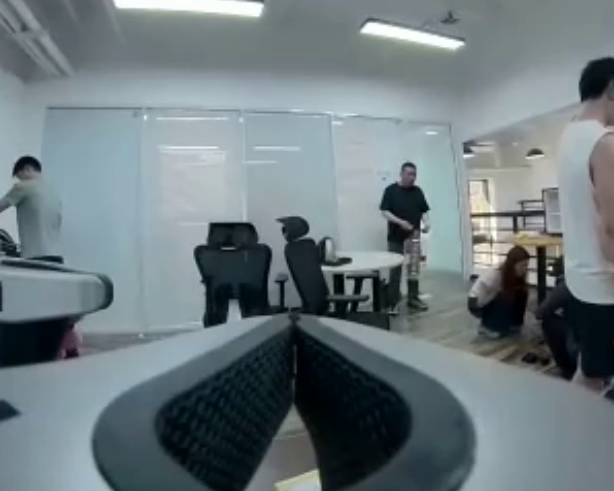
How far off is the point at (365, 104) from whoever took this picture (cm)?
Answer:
Looks like 375.5 cm.
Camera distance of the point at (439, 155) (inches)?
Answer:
That's 165.8 in.
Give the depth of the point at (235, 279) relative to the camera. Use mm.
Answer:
About 2148 mm from the camera.
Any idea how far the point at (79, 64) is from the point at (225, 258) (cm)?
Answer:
Roughly 289.7 cm.
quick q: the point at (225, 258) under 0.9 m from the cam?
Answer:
Nope
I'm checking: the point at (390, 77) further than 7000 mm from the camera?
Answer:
Nope
